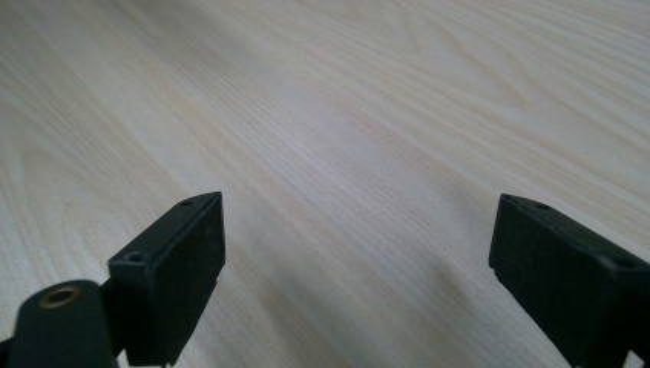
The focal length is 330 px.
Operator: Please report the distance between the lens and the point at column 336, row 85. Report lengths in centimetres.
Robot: The point at column 336, row 85 is at a depth of 15.8 cm.
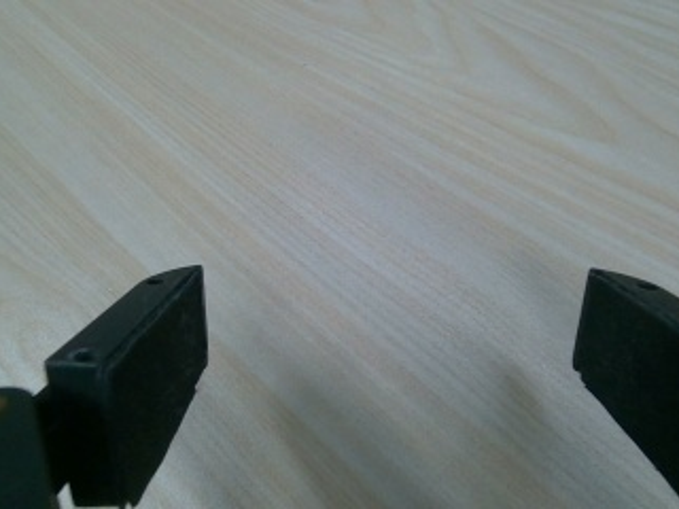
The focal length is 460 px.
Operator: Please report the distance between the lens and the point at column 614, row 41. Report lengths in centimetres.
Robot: The point at column 614, row 41 is at a depth of 17.0 cm.
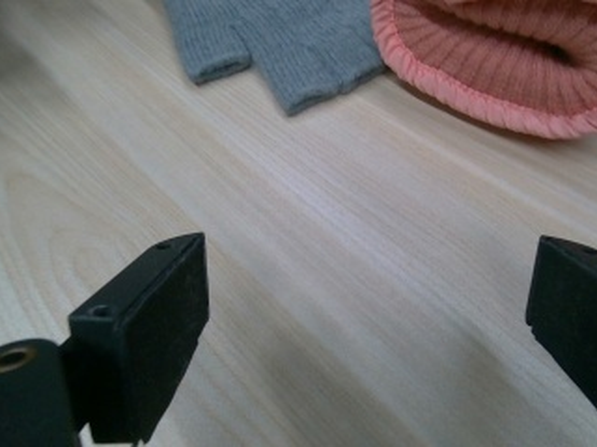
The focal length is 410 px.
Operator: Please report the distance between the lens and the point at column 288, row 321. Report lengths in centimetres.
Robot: The point at column 288, row 321 is at a depth of 12.4 cm.
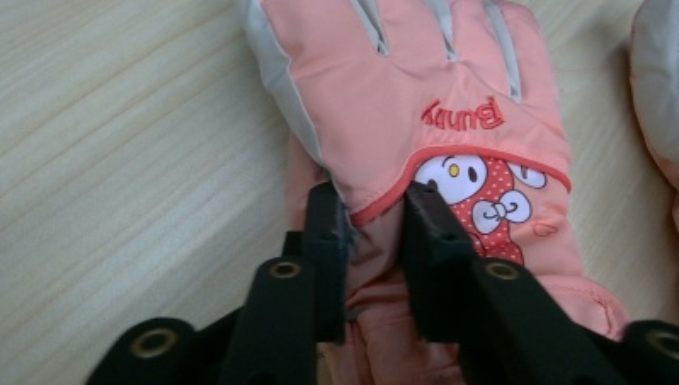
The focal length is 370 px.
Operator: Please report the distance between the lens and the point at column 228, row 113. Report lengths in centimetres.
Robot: The point at column 228, row 113 is at a depth of 13.8 cm.
